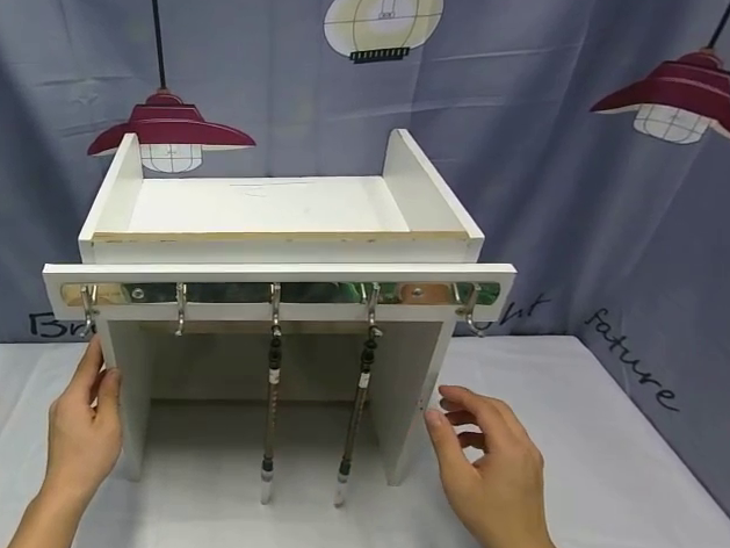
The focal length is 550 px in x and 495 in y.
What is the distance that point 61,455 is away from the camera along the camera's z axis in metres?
0.444

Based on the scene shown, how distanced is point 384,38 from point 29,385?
2.296ft

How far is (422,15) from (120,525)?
2.294 feet

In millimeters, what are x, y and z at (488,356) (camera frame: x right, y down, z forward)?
(177, 136, 930)

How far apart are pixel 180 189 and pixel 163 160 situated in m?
0.047

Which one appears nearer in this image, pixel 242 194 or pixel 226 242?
pixel 226 242

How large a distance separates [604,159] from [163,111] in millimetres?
573

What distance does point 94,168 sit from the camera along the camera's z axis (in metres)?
0.597

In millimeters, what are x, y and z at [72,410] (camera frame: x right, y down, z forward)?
(-259, 140, 459)

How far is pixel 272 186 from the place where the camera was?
2.208 ft

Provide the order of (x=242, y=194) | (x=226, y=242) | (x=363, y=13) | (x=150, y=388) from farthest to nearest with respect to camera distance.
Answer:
(x=150, y=388) → (x=242, y=194) → (x=363, y=13) → (x=226, y=242)

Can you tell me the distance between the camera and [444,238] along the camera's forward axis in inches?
18.39

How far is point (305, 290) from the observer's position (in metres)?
0.462

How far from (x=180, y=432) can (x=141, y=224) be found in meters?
0.329

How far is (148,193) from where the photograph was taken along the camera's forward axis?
61.9cm

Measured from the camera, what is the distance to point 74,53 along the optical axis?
51.5cm

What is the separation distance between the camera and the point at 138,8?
506 mm

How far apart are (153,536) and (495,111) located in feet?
2.164

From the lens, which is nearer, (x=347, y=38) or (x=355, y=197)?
(x=347, y=38)

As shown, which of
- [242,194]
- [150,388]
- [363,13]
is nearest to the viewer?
[363,13]

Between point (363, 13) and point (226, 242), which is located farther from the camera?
point (363, 13)

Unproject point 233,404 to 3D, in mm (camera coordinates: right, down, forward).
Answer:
(-182, 205, 776)

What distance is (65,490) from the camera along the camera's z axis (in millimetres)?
430
